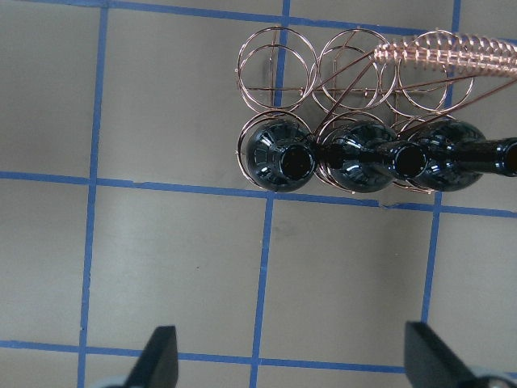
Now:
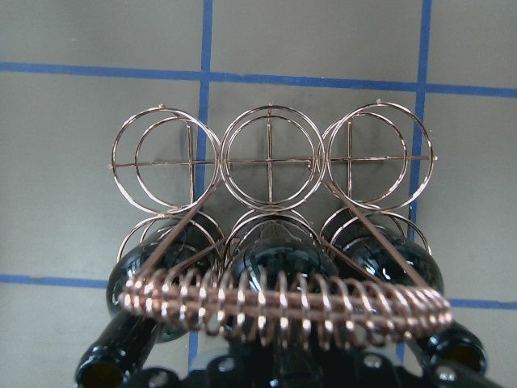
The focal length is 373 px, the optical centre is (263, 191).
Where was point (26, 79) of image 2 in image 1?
[138, 16]
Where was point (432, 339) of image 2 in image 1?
[499, 144]
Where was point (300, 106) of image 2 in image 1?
[360, 47]
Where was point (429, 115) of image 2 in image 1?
hidden
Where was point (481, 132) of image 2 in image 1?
hidden
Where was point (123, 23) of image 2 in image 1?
out of view
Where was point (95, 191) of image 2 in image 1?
[191, 111]
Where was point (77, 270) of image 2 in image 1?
[174, 176]
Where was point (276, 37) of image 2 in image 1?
out of view
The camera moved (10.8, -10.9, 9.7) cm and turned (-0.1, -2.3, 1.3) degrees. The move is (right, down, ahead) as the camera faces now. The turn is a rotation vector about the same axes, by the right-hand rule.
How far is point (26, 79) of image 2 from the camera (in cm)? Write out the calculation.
Match in image 1: (138, 16)
Lens distortion: small
Corrected for the turn = (138, 16) rotated by (0.1, 2.3, -1.3) degrees = (150, 20)
Disparity in x = 150 − 26 = 124 px
Pixels from centre = 150 − 263 = -113 px
Depth = (focal length × move right − pixels from centre × move ahead) ÷ disparity = (373 × 10.8 − (-113) × 9.7) ÷ 124 = (4028.4 − (-1096.1)) ÷ 124 = 5124.5 ÷ 124 = 41.3 cm
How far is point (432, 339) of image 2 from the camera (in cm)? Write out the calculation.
Match in image 1: (499, 144)
Lens distortion: small
Corrected for the turn = (499, 144) rotated by (0.1, 2.3, -1.3) degrees = (519, 136)
Disparity in y = 136 − 339 = -203 px
Pixels from centre = 136 − 191 = -55 px
Depth = (focal length × move down − pixels from centre × move ahead) ÷ disparity = (373 × (-10.9) − (-55) × 9.7) ÷ (-203) = (-4065.7 − (-533.5)) ÷ (-203) = -3532.2 ÷ (-203) = 17.4 cm
